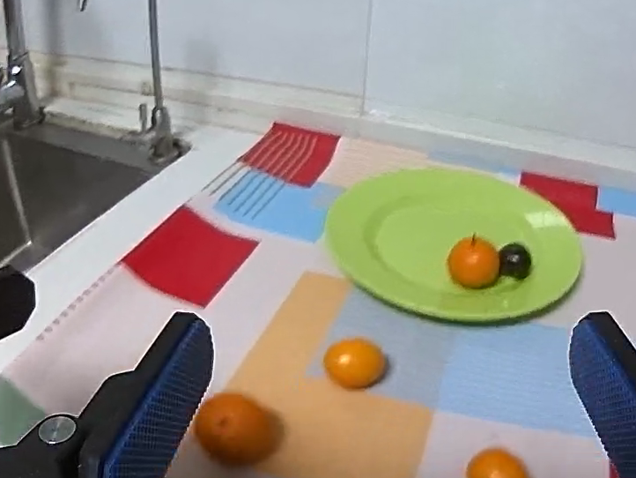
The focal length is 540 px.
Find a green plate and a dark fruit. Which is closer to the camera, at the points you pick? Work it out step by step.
Green plate: pixel (390, 230), depth ≈ 47.3 cm
Dark fruit: pixel (517, 262), depth ≈ 41.3 cm
Comparison: 41.3 < 47.3
Answer: dark fruit
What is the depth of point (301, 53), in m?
0.607
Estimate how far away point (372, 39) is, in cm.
57.7
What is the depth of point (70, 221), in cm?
65.5
